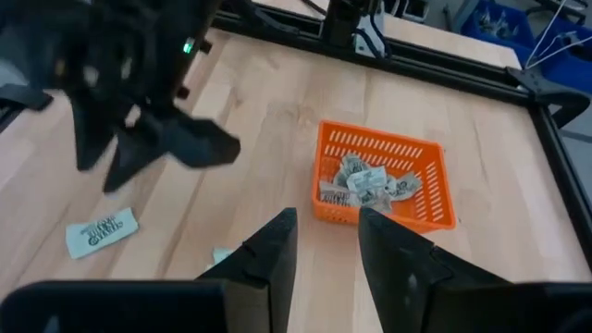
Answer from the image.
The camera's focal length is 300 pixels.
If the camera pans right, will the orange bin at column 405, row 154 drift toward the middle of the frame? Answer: yes
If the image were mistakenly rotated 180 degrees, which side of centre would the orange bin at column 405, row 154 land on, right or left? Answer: left
